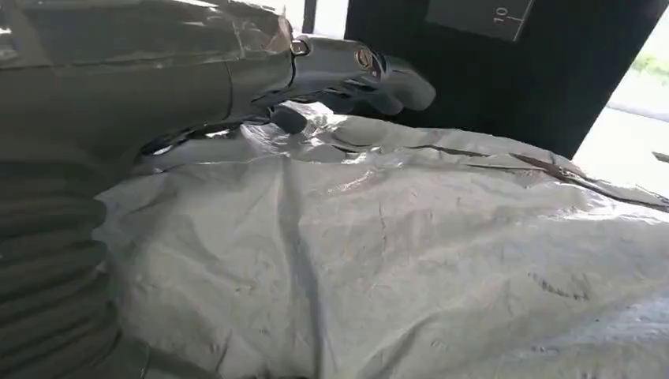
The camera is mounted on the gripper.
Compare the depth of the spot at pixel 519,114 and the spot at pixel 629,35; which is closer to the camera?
The spot at pixel 629,35.
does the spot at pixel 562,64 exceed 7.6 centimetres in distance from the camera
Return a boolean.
True
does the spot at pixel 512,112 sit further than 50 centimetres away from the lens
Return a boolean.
False
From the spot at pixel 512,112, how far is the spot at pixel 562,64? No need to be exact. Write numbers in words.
Four centimetres.
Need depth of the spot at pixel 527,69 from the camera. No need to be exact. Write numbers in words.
Nineteen centimetres.
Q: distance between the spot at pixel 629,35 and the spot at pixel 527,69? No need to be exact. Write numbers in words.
Five centimetres.
